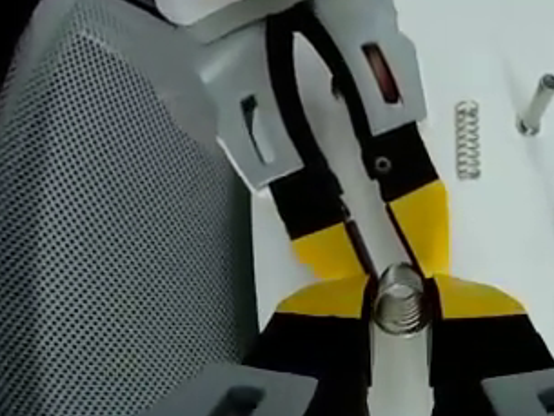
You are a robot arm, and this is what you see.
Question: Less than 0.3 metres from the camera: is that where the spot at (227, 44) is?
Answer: Yes

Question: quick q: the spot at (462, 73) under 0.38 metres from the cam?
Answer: Yes

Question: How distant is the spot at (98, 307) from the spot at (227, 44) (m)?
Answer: 0.161 metres

